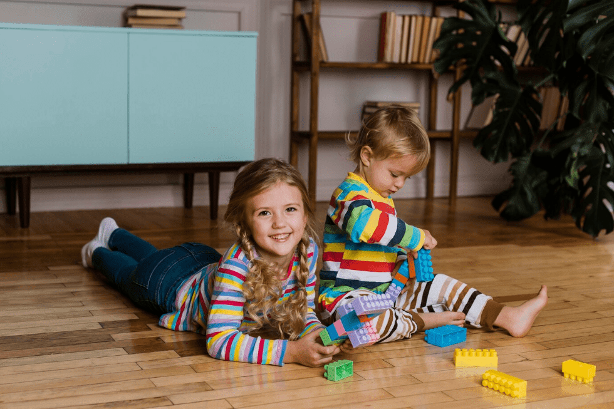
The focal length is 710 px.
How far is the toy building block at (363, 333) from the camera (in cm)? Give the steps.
Edge pixels: (350, 340), (376, 330)
True span ≈ 5.8 cm
Span in the image = sqrt((376 - 350)^2 + (340 - 330)^2) = 28 px
Distance = focal length * true span / span in the image = 710 * 5.8 / 28 = 147.1 cm
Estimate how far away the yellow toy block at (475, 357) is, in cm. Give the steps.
Edge pixels: (453, 357), (497, 358)
True span ≈ 9.4 cm
Span in the image = sqrt((497 - 453)^2 + (358 - 357)^2) = 44 px
Distance = focal length * true span / span in the image = 710 * 9.4 / 44 = 151.7 cm
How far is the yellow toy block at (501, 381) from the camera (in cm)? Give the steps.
Edge pixels: (482, 375), (526, 391)
True span ≈ 9.0 cm
Span in the image = sqrt((526 - 482)^2 + (391 - 375)^2) = 47 px
Distance = focal length * true span / span in the image = 710 * 9.0 / 47 = 136.0 cm
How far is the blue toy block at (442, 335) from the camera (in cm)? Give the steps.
Edge pixels: (424, 339), (466, 329)
True span ≈ 10.2 cm
Span in the image = sqrt((466 - 424)^2 + (339 - 329)^2) = 43 px
Distance = focal length * true span / span in the image = 710 * 10.2 / 43 = 168.4 cm
